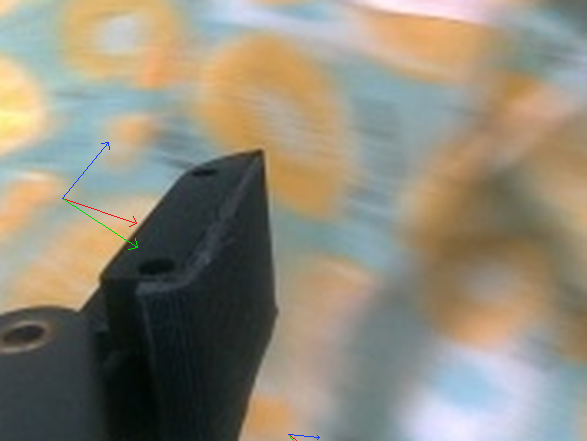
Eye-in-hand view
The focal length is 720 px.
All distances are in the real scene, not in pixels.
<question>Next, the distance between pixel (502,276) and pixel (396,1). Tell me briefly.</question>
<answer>As the crow flies, pixel (502,276) to pixel (396,1) is 0.105 meters.</answer>
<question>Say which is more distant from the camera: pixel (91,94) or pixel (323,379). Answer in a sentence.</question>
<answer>Of pixel (91,94) and pixel (323,379), the more distant from the viewpoint is pixel (91,94).</answer>
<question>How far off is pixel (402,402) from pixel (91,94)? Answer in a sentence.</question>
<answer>The actual distance between pixel (91,94) and pixel (402,402) is close to 0.165 meters.</answer>
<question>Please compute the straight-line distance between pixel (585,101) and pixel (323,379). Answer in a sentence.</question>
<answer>A string stretched from pixel (585,101) to pixel (323,379) would measure 0.119 meters.</answer>
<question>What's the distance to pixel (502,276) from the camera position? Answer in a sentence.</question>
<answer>The distance between the camera and pixel (502,276) comes out to 0.206 meters.</answer>
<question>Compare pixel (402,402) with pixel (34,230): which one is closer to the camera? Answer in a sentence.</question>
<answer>Of the two, pixel (402,402) and pixel (34,230), the one nearest the camera is pixel (402,402).</answer>
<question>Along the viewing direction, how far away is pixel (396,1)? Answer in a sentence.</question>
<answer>Seen from the camera, pixel (396,1) lies at a depth of 0.251 meters.</answer>
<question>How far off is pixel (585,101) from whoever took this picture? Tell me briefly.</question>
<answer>The z-distance from the camera to pixel (585,101) is 0.219 meters.</answer>
